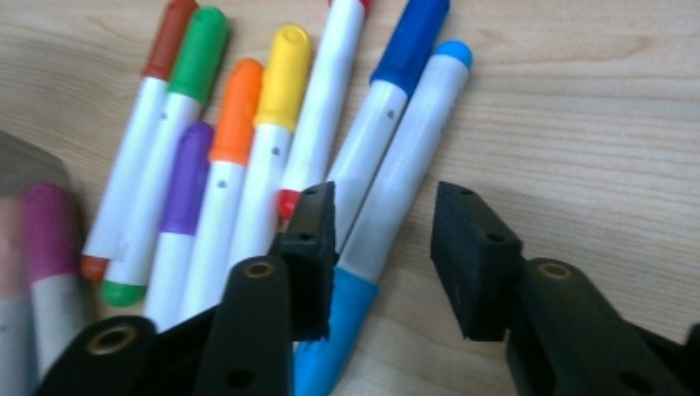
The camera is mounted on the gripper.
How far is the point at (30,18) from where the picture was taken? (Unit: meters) 0.226 meters
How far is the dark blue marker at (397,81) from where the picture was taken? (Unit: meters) 0.126 meters
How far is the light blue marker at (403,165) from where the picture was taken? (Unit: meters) 0.119 meters
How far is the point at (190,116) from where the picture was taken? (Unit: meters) 0.153 meters
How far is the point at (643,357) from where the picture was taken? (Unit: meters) 0.050 meters
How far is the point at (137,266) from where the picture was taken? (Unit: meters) 0.140 meters
